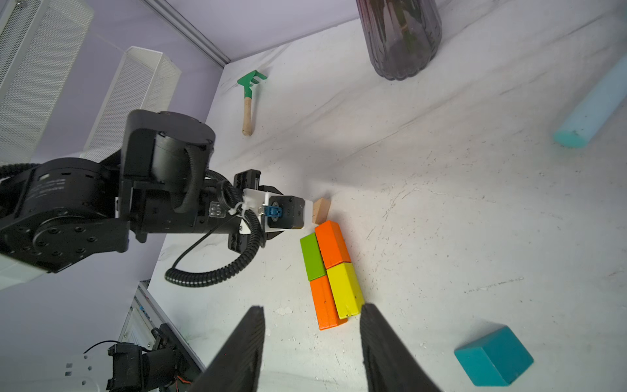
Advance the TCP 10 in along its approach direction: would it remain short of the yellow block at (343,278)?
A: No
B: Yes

A

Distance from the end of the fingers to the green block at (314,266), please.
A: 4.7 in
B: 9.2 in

B

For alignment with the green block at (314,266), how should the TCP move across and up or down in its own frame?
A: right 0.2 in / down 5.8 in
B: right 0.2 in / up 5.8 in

A

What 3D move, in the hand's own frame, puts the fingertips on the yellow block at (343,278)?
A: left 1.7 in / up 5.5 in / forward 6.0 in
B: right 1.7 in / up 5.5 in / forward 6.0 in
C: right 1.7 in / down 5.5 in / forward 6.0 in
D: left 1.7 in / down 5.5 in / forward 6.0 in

C

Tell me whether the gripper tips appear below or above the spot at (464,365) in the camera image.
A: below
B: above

B

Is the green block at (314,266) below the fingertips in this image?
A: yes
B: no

B

